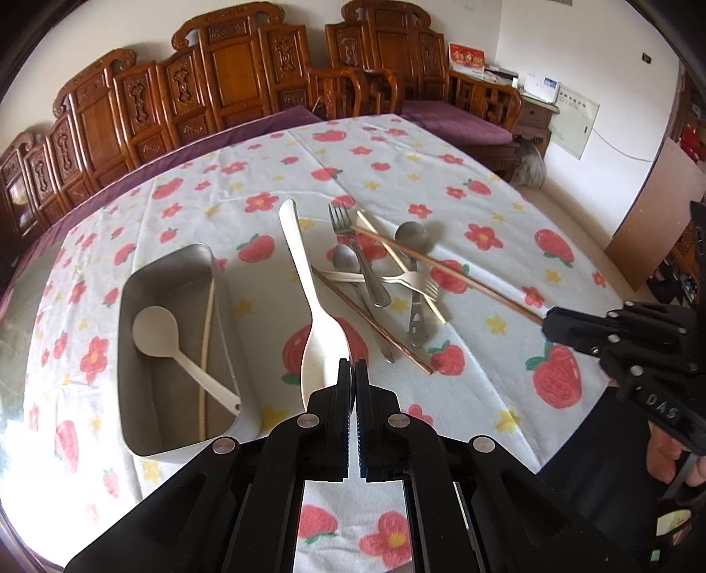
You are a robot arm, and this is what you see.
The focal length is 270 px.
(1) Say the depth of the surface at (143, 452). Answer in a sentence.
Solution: It's about 149 millimeters away.
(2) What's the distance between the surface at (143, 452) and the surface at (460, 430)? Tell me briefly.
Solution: About 275 millimeters, straight-line.
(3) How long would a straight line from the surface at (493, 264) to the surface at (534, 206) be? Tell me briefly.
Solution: Roughly 222 millimeters in a straight line.
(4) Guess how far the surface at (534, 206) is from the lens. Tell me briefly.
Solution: Looks like 401 millimeters.
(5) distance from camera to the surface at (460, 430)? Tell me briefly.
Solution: Estimated at 204 millimeters.
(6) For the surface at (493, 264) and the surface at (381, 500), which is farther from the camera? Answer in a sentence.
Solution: It would be the surface at (493, 264).
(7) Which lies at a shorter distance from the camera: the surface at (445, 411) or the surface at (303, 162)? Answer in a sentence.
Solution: The surface at (445, 411) is closer.
